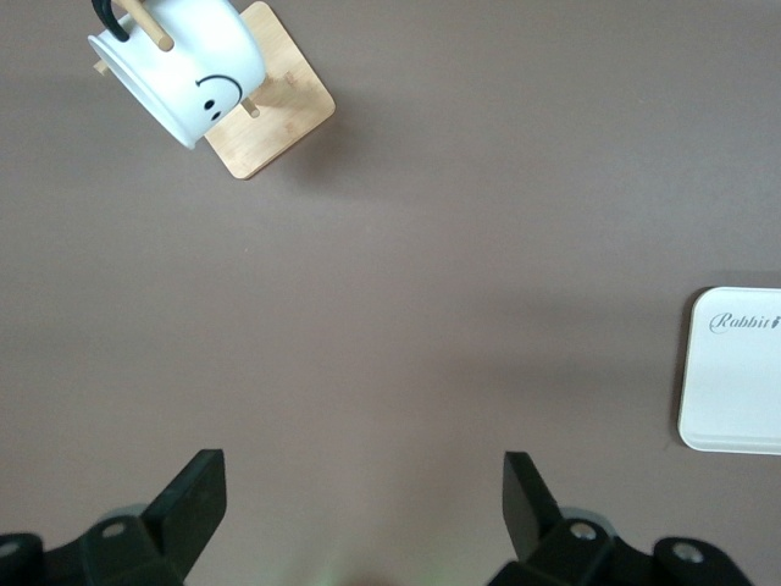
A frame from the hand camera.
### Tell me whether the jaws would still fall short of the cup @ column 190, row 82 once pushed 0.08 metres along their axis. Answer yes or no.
yes

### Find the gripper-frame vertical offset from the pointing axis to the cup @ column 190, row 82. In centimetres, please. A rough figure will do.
Go 20 centimetres up.

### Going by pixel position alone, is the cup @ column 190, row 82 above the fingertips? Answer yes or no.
Yes.

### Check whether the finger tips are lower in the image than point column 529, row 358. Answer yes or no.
Yes.

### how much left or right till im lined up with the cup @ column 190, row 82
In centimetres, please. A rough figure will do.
Close to 13 centimetres to the left.

